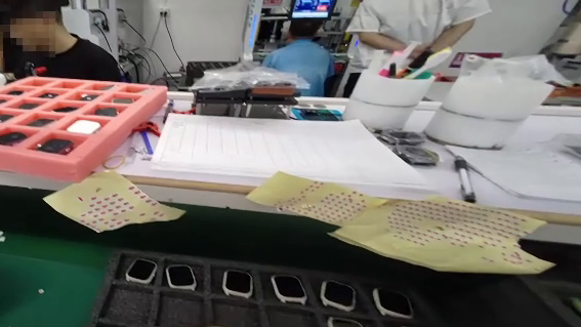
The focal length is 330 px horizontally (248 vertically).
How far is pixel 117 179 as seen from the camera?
345 mm

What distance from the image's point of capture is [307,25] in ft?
7.812

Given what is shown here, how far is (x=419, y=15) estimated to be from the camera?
209.2 cm

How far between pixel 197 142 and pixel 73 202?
0.665 feet

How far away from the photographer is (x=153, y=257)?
480 mm

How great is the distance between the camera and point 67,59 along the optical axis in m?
0.955

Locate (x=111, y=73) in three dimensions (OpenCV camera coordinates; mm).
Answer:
(-602, -442, 1046)

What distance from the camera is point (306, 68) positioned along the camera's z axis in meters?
2.458

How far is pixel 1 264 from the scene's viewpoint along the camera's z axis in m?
0.402

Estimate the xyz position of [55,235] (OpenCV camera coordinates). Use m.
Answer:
(-0.426, 0.194, 0.522)

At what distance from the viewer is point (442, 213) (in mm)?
442

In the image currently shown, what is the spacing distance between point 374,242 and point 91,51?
1.117m

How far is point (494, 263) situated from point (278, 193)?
254 millimetres

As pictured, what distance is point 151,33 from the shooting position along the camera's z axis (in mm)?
2886

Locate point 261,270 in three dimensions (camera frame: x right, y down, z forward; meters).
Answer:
(-0.042, 0.212, 0.528)
